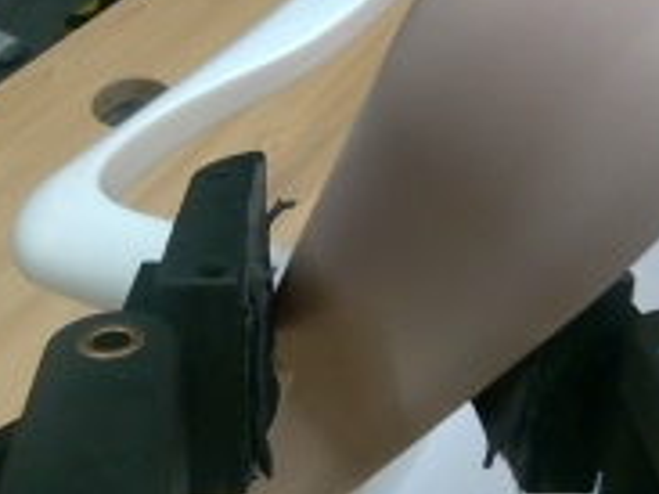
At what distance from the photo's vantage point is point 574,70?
0.219 feet

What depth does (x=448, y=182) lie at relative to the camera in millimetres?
76

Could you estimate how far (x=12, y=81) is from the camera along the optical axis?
0.49m

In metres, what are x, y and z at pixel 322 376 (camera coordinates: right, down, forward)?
(-0.001, 0.016, 0.098)

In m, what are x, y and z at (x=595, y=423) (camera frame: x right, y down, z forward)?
(0.030, 0.020, 0.088)

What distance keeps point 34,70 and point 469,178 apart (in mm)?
484

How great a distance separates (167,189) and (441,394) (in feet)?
1.19

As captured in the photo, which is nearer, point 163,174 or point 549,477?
point 549,477

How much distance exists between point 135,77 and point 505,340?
17.86 inches

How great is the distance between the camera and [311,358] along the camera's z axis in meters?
0.10

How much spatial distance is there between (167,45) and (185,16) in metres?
0.04

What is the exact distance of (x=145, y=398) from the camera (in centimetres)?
6.8

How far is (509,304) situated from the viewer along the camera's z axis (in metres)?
0.08

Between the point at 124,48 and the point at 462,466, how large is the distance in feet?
1.30

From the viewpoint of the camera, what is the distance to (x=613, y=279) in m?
0.08

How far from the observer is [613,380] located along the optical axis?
0.08 m

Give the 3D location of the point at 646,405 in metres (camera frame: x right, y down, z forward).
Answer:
(0.030, 0.015, 0.075)

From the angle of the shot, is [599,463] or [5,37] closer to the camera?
[599,463]

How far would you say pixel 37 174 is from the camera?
43.9cm

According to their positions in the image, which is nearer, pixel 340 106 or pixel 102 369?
pixel 102 369

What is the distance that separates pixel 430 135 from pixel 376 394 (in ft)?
0.11

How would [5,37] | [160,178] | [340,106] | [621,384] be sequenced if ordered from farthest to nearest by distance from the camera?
[5,37], [340,106], [160,178], [621,384]

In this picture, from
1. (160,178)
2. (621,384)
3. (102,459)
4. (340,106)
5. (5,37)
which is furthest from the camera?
(5,37)
